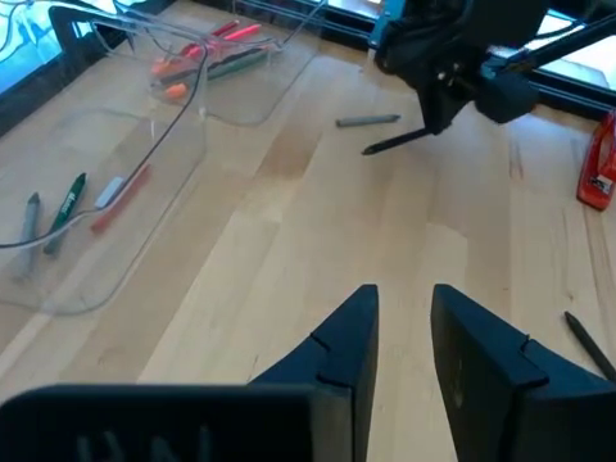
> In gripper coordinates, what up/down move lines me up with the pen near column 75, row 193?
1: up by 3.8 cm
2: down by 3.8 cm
2
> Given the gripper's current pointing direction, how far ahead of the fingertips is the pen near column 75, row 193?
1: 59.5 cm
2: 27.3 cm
2
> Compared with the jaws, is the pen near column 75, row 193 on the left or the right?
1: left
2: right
1
